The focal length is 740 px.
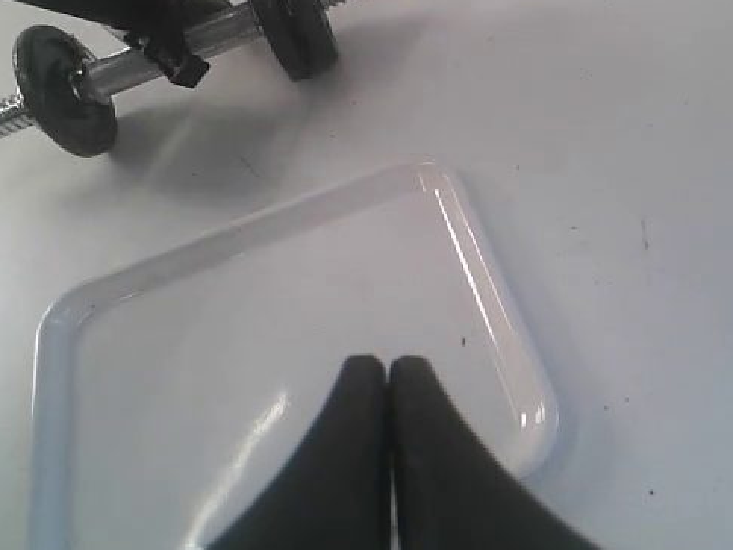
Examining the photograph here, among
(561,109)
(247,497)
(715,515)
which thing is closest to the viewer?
(715,515)

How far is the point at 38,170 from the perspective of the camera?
0.532 metres

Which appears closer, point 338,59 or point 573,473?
point 573,473

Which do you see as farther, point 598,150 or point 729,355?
point 598,150

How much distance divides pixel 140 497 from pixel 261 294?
0.118 meters

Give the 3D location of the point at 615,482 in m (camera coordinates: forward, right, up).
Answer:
(0.319, 0.103, -0.086)

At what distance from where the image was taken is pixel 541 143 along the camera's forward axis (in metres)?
0.420

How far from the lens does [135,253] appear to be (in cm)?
46.2

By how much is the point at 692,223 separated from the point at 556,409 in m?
0.118

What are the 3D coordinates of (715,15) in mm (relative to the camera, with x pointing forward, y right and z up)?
(434, 207, 154)

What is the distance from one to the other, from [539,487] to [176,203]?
0.280m

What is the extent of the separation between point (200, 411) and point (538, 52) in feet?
0.955

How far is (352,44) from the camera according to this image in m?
0.509

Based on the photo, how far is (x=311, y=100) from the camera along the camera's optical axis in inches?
19.36

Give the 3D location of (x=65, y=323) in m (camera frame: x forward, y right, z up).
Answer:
(0.448, -0.177, -0.028)

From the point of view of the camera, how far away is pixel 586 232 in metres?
0.383

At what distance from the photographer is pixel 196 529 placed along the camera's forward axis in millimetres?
360

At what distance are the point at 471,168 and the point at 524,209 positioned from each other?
43mm

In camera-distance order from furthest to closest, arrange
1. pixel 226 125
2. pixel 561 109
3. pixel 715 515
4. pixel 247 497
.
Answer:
pixel 226 125
pixel 561 109
pixel 247 497
pixel 715 515

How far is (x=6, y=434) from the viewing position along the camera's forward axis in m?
0.419

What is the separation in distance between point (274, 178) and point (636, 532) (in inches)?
11.02

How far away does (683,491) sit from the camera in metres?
0.310

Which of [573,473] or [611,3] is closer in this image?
[573,473]
